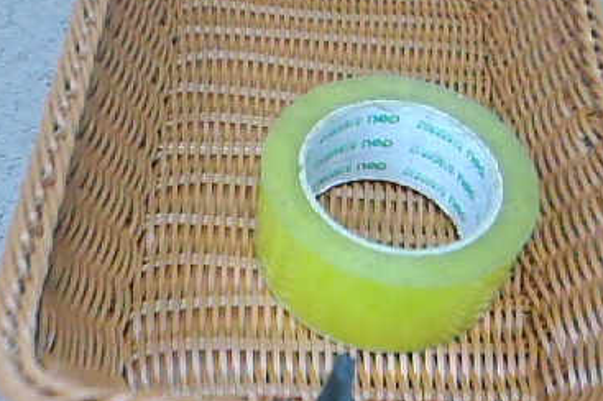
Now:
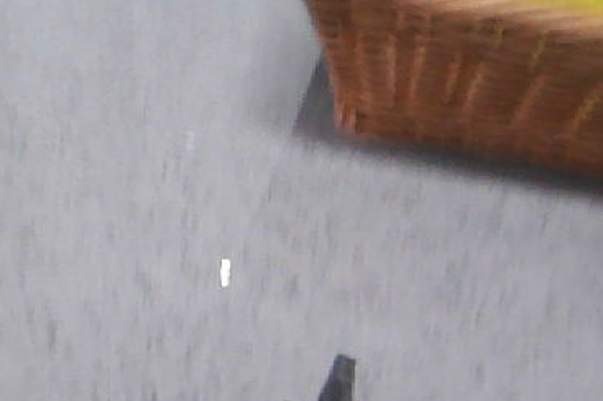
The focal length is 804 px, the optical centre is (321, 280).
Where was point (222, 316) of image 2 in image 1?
out of view
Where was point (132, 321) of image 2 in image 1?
out of view
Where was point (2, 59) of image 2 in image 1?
out of view
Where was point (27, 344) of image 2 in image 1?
out of view
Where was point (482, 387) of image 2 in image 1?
out of view
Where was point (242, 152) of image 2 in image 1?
out of view
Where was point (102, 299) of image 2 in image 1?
out of view
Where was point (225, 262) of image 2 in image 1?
out of view
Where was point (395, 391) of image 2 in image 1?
out of view
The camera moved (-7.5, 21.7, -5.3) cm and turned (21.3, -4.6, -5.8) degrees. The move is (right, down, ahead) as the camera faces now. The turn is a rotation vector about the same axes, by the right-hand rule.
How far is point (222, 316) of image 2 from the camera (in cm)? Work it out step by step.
In image 1: out of view, so can't triangulate
Depth by eye ≈ 22.1 cm
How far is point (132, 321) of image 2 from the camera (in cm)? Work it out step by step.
In image 1: out of view, so can't triangulate
Depth by eye ≈ 21.5 cm
